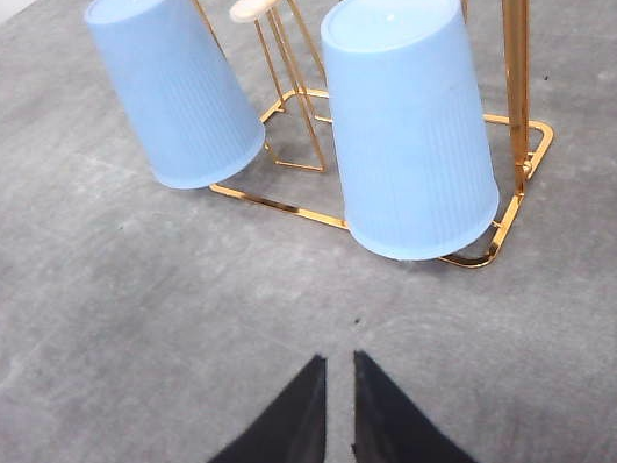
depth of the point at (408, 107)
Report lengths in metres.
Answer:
0.208
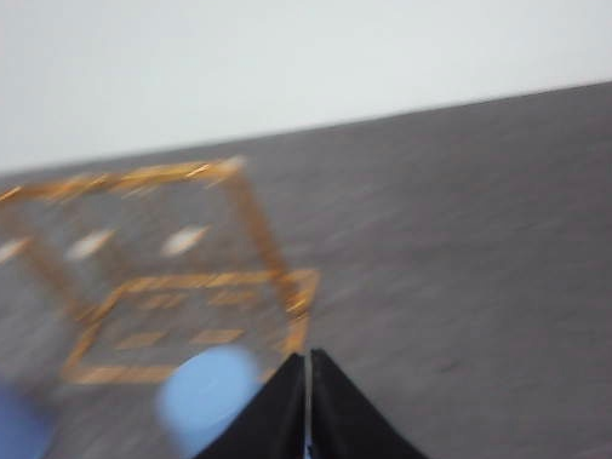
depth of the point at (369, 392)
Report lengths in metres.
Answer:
0.414
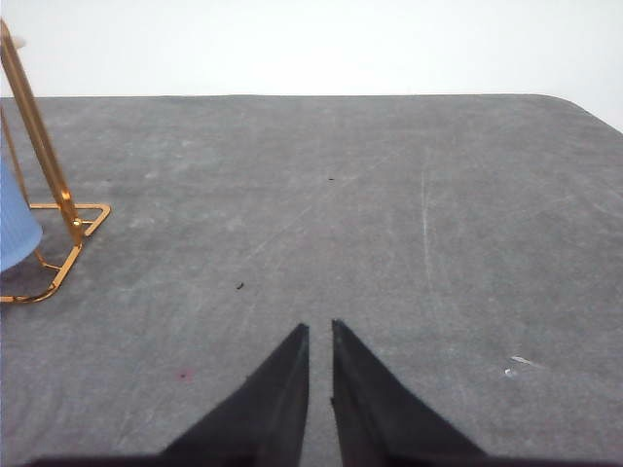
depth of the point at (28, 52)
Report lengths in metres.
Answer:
0.643
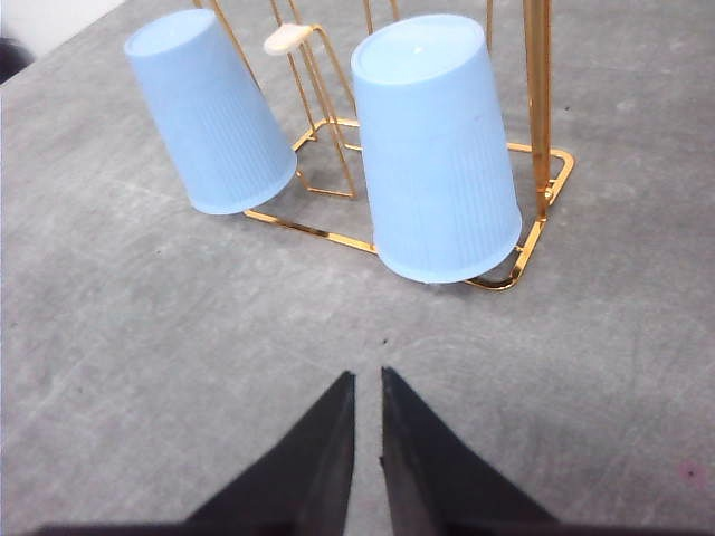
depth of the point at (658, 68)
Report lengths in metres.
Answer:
0.391
